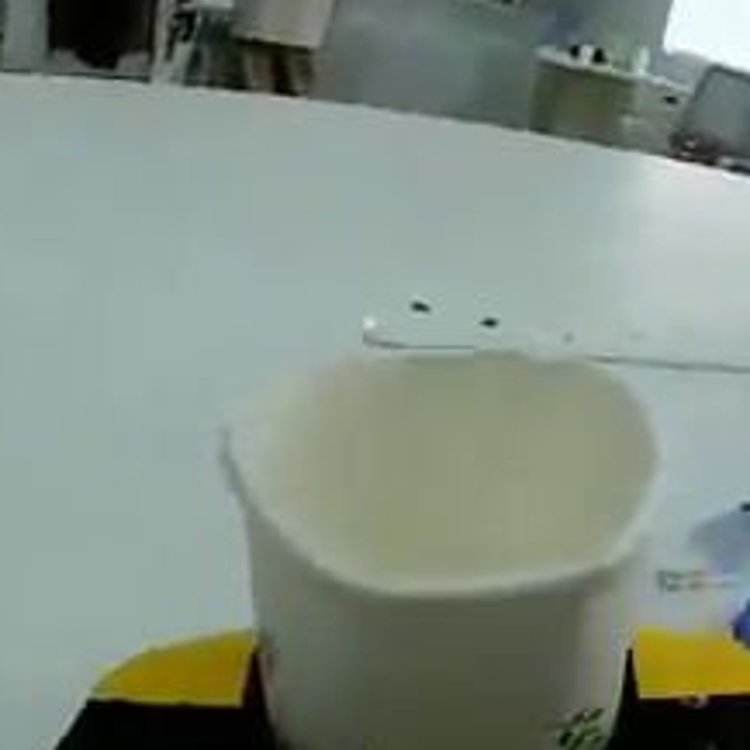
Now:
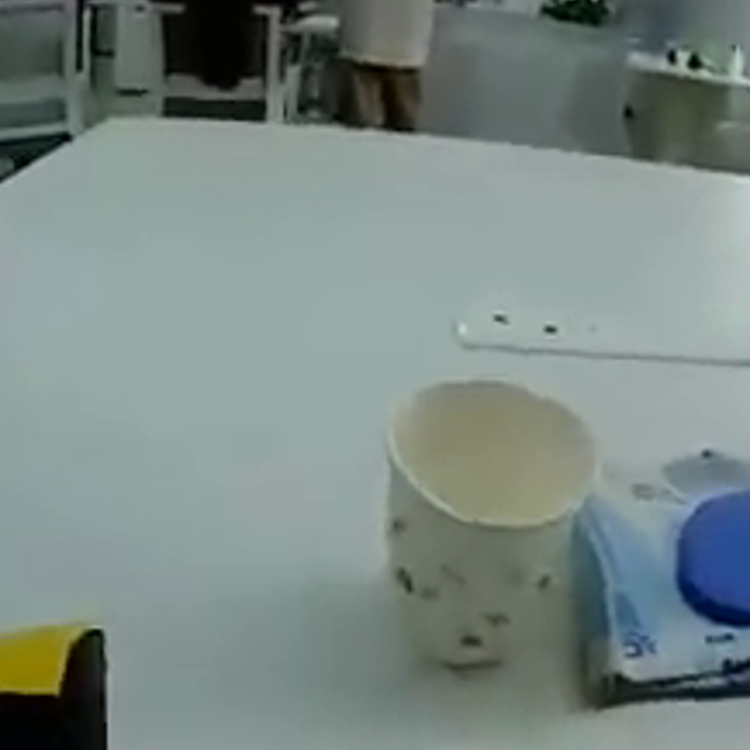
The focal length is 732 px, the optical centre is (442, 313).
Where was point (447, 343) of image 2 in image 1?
[355, 339]
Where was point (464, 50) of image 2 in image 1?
[363, 33]
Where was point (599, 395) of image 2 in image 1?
hidden
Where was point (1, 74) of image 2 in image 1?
out of view
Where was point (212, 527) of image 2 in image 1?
out of view
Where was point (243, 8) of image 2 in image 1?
out of view
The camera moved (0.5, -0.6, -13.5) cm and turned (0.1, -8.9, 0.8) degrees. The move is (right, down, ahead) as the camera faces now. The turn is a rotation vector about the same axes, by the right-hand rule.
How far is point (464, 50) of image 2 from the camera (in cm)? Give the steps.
Match in image 1: (363, 33)
Lens distortion: too large to triangulate
Estimated depth ~ 160.8 cm
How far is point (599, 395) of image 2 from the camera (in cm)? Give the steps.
Match in image 1: hidden, so can't triangulate
Estimated depth ~ 40.7 cm
